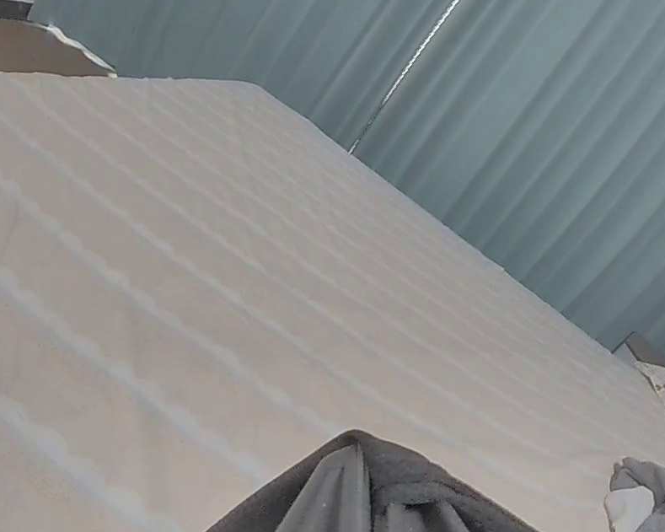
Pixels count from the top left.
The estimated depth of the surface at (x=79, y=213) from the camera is 15.6 inches.
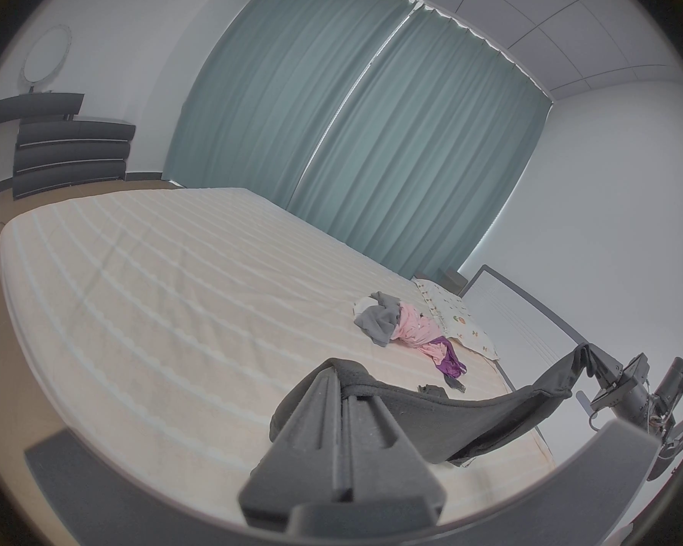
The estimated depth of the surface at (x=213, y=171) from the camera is 62.4 inches.
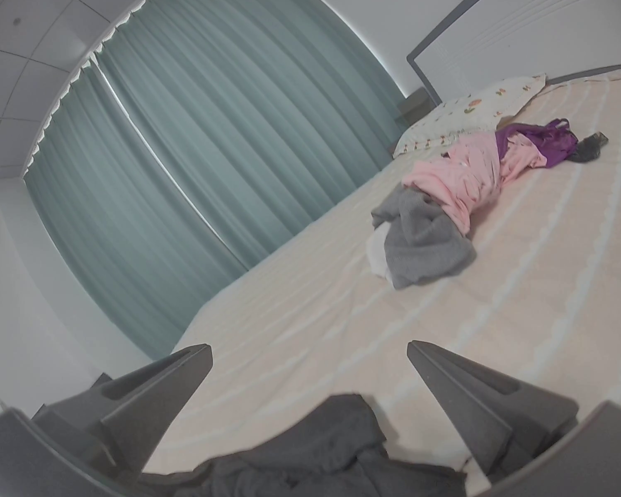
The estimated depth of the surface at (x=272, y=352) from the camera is 15.1 inches.
